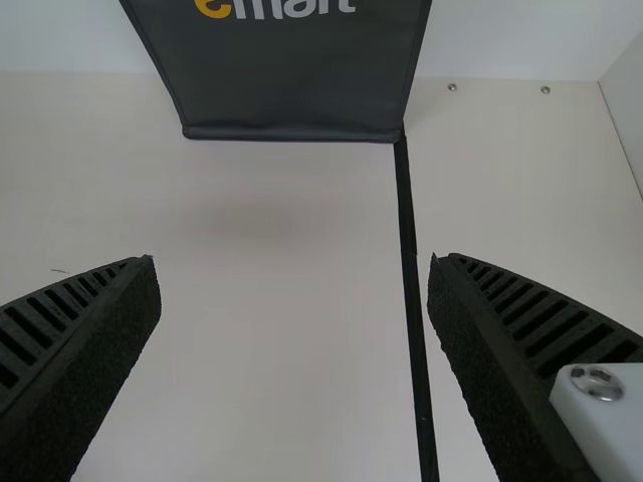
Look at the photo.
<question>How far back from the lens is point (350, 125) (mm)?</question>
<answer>524</answer>
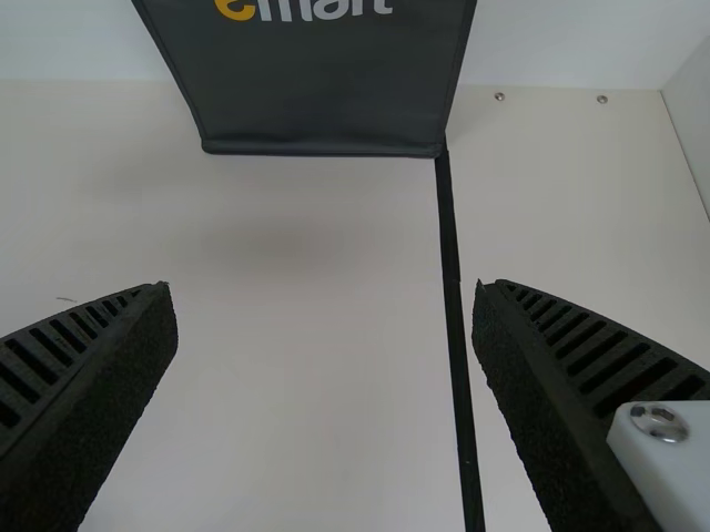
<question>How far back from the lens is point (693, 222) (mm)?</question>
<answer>506</answer>
